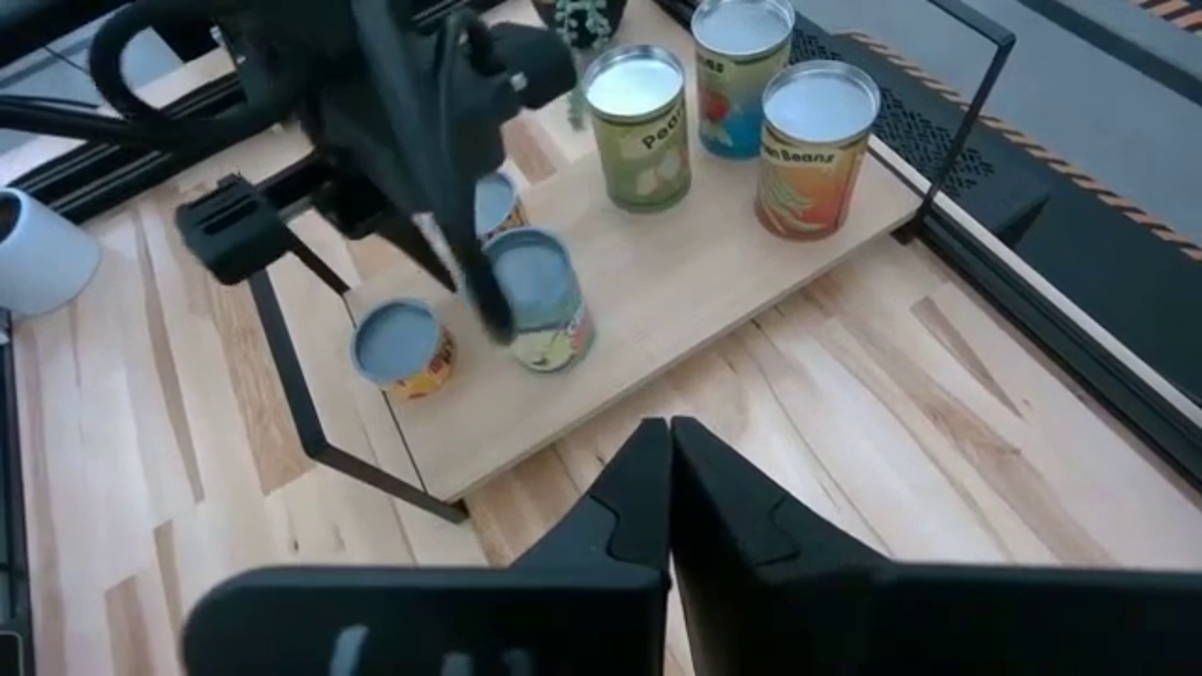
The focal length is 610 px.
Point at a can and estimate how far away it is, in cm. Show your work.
Location: (635, 74)
Edges: (631, 45), (641, 210)
Apparent span = sqrt((641 - 631)^2 + (210 - 45)^2) = 165 px
Actual span ≈ 11.3 cm
Depth = focal length * actual span / apparent span = 610 * 11.3 / 165 = 41.8 cm
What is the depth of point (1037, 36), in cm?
168.0
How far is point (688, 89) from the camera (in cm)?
58.5
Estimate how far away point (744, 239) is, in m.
0.447
